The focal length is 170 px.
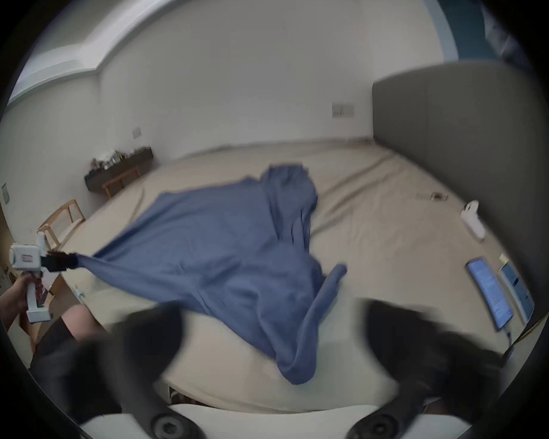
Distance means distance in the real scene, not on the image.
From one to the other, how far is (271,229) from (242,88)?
135.8 centimetres

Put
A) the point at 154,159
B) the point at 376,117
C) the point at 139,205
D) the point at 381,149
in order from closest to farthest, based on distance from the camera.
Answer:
the point at 139,205 < the point at 381,149 < the point at 376,117 < the point at 154,159

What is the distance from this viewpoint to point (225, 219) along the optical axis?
384mm

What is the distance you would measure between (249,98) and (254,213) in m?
1.245

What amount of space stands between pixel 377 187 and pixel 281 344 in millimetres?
485

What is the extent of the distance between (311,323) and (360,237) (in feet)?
0.654

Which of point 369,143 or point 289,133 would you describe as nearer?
point 369,143

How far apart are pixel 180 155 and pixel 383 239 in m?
1.875

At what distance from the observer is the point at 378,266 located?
237mm

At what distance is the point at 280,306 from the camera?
0.188m

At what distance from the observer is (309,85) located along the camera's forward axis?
101.9 centimetres

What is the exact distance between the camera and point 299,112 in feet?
3.827

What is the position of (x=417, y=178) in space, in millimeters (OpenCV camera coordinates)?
(529, -154, 471)

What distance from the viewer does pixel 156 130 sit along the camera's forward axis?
4.549ft

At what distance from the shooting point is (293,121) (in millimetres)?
1215

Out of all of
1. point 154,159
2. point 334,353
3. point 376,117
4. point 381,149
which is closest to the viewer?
point 334,353

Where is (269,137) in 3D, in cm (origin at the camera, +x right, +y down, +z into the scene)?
(-4.7, -69.2, 132.6)

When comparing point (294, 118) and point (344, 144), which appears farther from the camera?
point (294, 118)

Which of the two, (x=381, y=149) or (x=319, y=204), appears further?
(x=381, y=149)

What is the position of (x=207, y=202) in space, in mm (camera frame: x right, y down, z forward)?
(-200, -51, 479)

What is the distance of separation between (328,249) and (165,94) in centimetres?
194.0

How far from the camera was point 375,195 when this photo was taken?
0.413m

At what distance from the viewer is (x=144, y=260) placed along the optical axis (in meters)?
0.303
